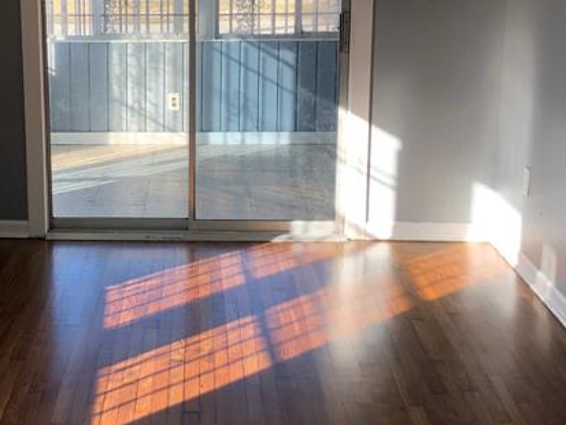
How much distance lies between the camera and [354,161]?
5226 millimetres

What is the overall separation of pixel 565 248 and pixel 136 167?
2177mm

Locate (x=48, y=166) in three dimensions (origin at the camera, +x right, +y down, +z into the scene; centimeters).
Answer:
(-117, -23, 513)

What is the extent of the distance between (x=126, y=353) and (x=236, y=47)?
6.20 feet

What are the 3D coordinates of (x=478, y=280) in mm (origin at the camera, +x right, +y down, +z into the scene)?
(849, 295, 4780)

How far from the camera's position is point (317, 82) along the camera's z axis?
5.19 metres

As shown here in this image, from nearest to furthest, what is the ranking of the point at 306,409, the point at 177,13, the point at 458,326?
1. the point at 306,409
2. the point at 458,326
3. the point at 177,13

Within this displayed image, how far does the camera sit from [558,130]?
171 inches

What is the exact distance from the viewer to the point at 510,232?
500 centimetres

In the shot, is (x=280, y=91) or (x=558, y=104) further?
(x=280, y=91)

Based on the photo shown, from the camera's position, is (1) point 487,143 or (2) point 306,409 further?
(1) point 487,143

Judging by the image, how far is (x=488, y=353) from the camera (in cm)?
399

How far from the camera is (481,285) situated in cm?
471

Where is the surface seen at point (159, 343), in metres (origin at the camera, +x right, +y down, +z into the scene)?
(-0.46, 0.49, 3.92)

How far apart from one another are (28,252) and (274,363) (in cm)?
171

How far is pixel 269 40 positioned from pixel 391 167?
863mm

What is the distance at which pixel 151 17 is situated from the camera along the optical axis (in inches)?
199

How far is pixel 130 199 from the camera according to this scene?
212 inches

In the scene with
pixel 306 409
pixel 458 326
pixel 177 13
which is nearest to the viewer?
pixel 306 409

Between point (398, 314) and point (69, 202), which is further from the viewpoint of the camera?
point (69, 202)

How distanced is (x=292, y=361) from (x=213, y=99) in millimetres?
1805

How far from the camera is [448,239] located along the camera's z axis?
17.5ft

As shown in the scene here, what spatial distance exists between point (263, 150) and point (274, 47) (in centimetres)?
53
